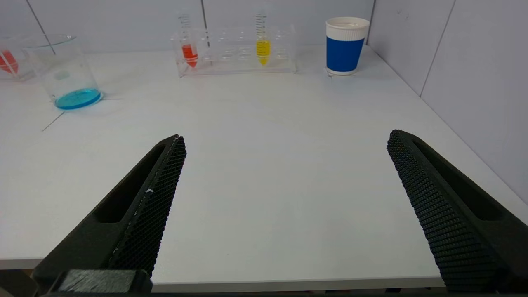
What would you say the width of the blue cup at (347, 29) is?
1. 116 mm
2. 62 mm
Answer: 2
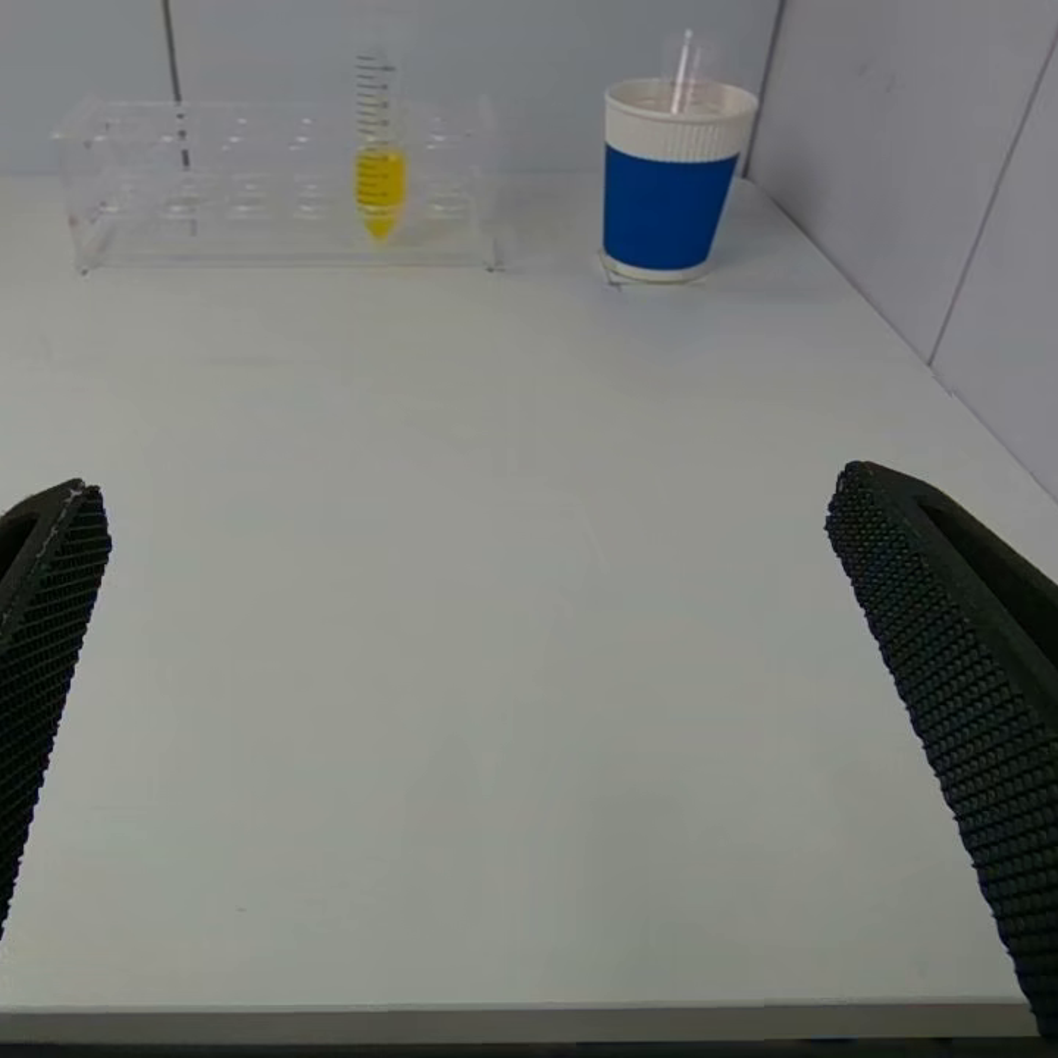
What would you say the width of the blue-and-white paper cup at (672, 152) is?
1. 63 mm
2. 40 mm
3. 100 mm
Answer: 1
